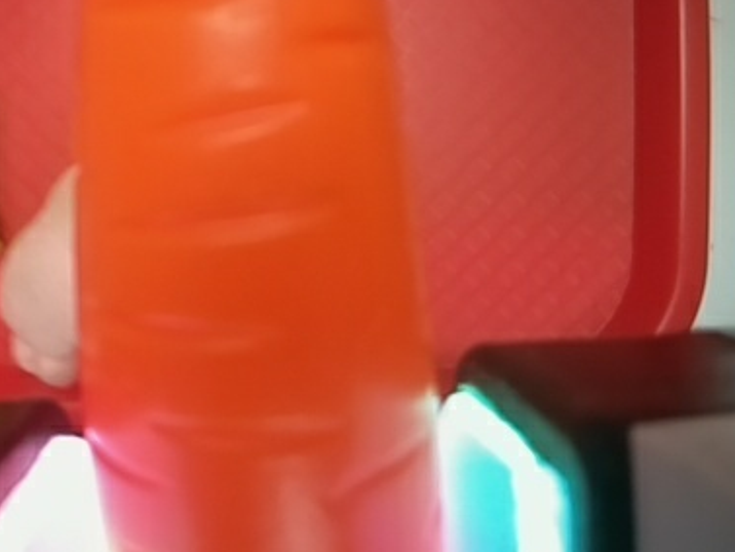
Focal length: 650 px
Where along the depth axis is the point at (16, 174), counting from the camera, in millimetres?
I'd say 210 millimetres.
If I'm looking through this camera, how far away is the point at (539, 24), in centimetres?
22.6 centimetres from the camera.
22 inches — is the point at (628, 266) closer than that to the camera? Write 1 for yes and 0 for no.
1
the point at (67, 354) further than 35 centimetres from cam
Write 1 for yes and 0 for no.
0
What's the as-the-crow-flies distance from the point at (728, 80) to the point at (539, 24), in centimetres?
Best guess: 7.5 centimetres.
